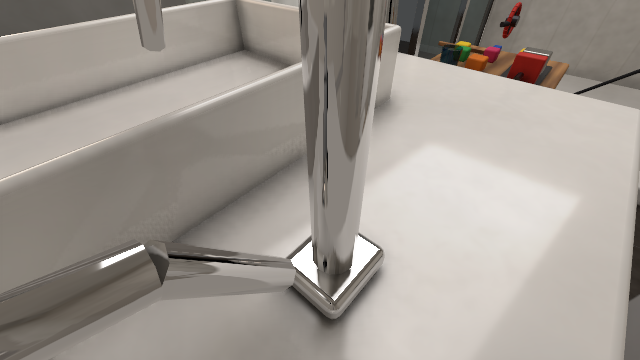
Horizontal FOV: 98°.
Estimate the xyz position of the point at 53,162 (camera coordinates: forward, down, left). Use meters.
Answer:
(0.170, -0.011, 0.163)

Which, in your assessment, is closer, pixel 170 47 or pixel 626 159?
pixel 626 159

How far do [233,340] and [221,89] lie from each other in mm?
417

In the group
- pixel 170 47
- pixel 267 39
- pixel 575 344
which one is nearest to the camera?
pixel 575 344

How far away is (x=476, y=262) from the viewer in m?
0.238

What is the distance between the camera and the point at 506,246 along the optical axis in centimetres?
24.9

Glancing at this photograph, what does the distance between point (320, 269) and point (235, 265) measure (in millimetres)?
103

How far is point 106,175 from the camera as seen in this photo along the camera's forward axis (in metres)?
0.191

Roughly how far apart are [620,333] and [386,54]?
0.368 metres

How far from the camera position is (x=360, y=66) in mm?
107

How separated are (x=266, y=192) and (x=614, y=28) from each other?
3620 millimetres

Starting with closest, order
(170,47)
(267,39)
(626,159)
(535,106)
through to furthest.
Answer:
(626,159) → (535,106) → (170,47) → (267,39)

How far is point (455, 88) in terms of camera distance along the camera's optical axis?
492mm

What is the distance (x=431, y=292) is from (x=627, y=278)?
16.4cm

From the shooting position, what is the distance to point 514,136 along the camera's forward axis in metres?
0.378

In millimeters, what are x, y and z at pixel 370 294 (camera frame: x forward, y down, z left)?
(218, 90, -40)

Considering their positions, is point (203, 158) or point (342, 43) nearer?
point (342, 43)

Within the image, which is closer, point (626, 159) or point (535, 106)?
point (626, 159)

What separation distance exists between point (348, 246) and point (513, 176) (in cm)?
24.5

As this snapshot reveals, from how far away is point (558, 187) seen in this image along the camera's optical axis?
304mm

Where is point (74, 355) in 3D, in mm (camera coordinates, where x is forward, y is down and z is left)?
(190, 120, 167)

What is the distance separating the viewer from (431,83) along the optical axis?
0.509 metres

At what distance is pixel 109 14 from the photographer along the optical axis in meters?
3.256
